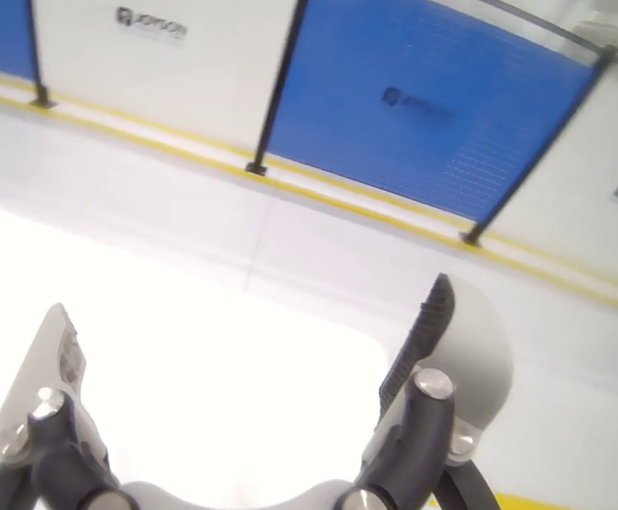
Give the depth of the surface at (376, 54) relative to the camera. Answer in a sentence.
The estimated depth of the surface at (376, 54) from the camera is 184.1 cm.

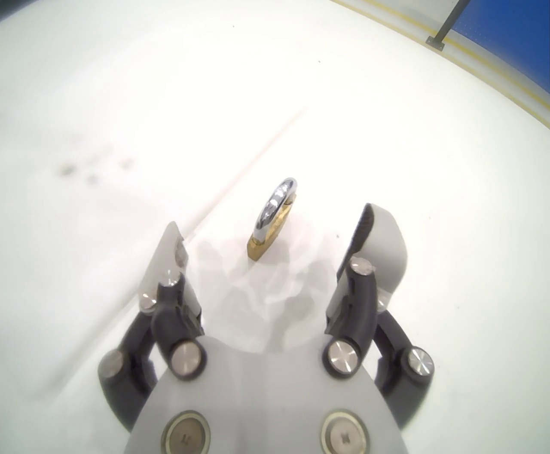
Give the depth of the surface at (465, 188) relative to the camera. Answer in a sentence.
The estimated depth of the surface at (465, 188) from the camera is 19.0 cm.

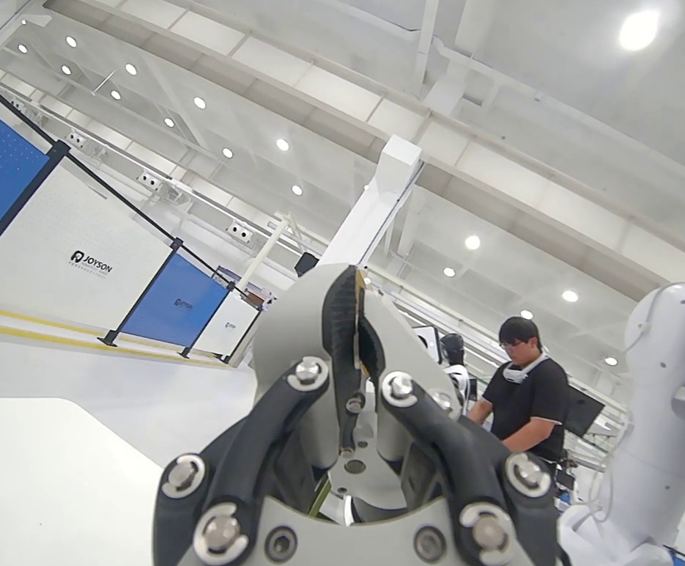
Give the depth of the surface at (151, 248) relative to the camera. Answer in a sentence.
The estimated depth of the surface at (151, 248) from the camera is 315.6 cm.

